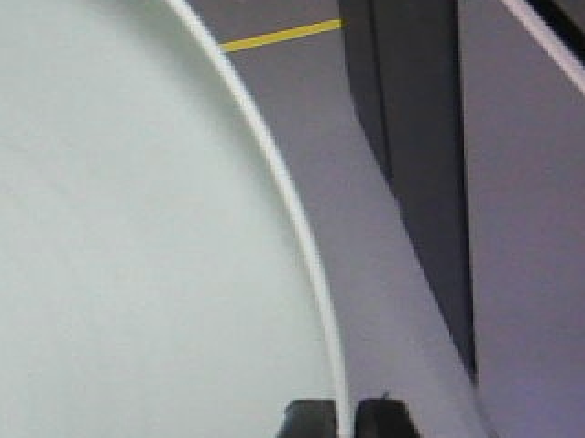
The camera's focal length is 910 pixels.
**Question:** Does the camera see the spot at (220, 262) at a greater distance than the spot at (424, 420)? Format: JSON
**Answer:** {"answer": false}

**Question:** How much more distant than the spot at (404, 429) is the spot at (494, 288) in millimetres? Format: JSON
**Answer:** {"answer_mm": 925}

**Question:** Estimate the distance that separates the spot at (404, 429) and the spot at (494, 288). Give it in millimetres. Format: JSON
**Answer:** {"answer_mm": 951}

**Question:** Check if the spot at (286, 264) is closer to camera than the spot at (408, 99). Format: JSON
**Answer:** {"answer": true}

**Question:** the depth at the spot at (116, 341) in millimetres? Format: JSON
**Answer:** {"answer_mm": 148}

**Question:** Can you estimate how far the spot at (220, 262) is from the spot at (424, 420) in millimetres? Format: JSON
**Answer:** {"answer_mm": 1291}

